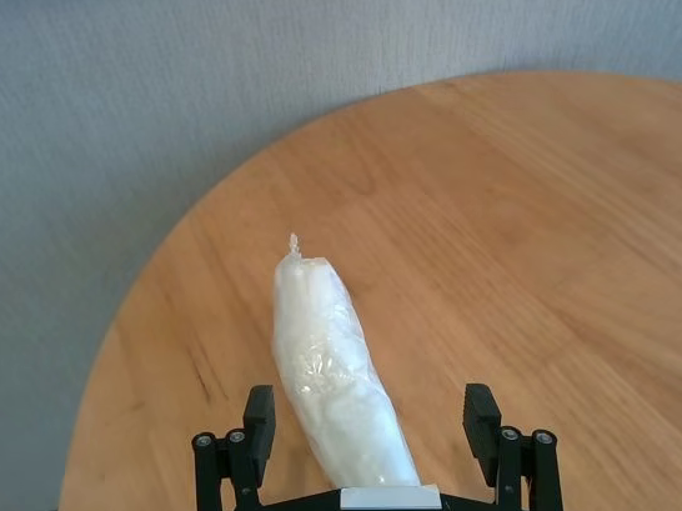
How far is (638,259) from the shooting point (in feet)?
0.997

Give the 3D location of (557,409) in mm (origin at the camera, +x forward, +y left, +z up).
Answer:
(245, -109, -77)

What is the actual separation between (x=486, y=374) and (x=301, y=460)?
0.106 m

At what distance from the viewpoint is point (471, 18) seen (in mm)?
424

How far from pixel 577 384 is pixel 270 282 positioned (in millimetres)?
186

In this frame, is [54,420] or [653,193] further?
[54,420]

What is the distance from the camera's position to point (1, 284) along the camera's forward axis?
1.636 ft

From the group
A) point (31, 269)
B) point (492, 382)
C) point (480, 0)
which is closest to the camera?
point (492, 382)

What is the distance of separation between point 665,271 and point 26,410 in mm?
762

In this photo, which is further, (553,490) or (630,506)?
(630,506)

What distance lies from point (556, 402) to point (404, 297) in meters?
0.100

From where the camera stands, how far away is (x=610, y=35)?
47.3 cm

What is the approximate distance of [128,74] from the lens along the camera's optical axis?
1.254 ft

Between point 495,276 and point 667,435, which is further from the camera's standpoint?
point 495,276

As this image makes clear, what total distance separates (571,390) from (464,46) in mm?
321

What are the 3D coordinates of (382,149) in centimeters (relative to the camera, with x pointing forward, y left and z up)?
(39.7, -3.4, 8.6)

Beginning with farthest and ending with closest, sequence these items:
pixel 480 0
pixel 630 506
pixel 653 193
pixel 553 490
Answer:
pixel 480 0, pixel 653 193, pixel 630 506, pixel 553 490

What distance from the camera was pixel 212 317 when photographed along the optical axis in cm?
29.9

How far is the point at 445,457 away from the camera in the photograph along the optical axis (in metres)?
0.234

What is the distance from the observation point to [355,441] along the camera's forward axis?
0.668 feet

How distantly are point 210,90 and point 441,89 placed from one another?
20.6 centimetres

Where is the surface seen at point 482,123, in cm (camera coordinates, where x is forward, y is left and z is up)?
(41.1, -11.9, 11.1)

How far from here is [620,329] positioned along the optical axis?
0.273 metres
